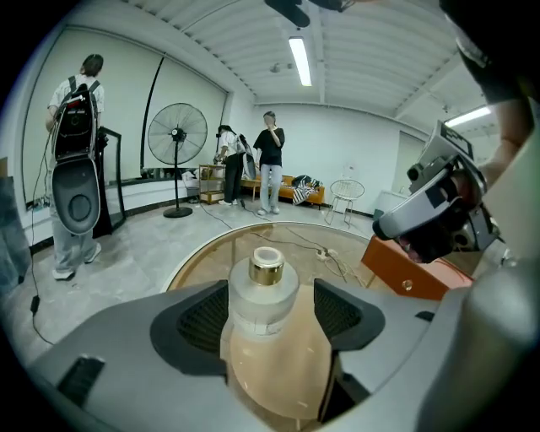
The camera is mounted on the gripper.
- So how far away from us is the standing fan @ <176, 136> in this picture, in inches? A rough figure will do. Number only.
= 47
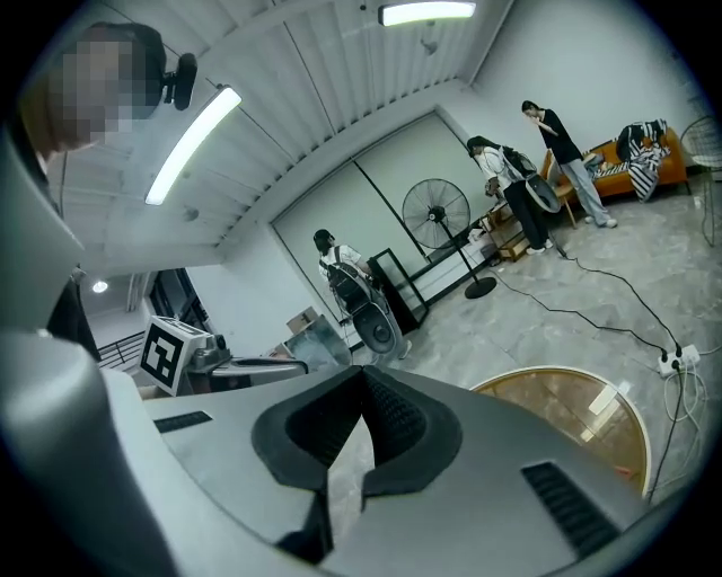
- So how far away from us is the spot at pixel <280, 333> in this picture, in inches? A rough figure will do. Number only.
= 111
